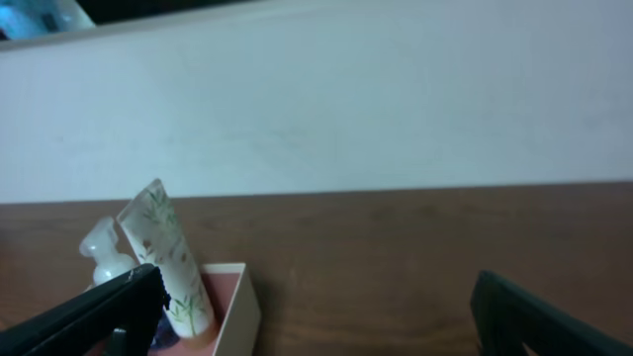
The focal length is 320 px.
**From the jaws, how far left or right is the bottle at column 115, row 262?
(A) 21.8 cm right (B) 21.8 cm left**
B

**By how much should the gripper move forward to bring its tips level with the bottle at column 115, row 262?
(A) 20.4 cm (B) 30.9 cm**
A

